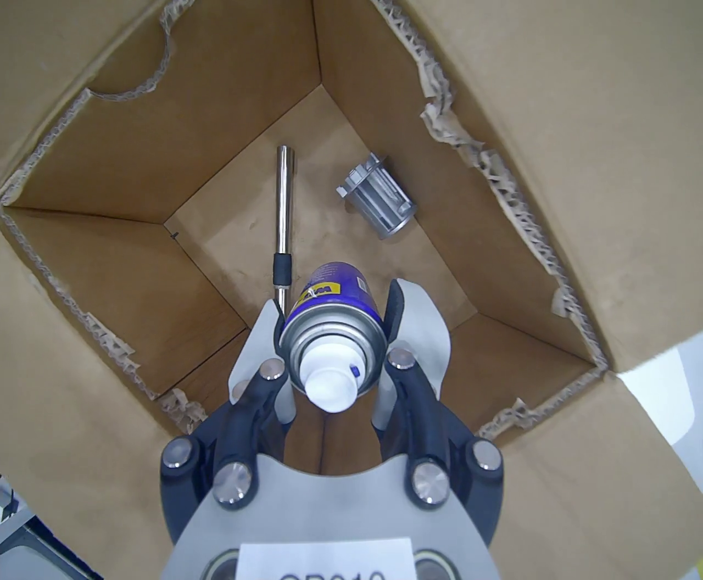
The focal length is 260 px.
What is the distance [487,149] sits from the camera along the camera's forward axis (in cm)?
12.8

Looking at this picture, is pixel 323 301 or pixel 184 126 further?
pixel 184 126

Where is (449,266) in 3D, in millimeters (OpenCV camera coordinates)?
(113, -22, 284)

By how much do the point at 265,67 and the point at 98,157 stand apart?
0.447 ft

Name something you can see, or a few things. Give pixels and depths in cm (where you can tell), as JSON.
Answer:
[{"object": "grey ribbed cylinder", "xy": [378, 202], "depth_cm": 24.1}, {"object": "blue spray can", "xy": [342, 286]}, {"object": "black grip", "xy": [282, 269], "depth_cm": 27.1}]

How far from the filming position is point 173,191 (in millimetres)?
249

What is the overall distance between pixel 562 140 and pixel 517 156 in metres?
0.02

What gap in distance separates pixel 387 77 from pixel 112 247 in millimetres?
230

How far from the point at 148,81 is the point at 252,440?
201 mm

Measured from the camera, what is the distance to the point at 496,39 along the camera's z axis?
11.0 cm

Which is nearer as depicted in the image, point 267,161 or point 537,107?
point 537,107

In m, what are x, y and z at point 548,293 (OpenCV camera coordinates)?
(0.119, 0.003, 0.150)

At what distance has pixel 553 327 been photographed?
0.548ft

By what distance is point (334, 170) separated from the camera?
0.27 m

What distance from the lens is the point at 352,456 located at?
22.0cm

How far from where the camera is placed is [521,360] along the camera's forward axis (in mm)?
193

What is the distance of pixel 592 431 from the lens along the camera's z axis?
0.14 meters
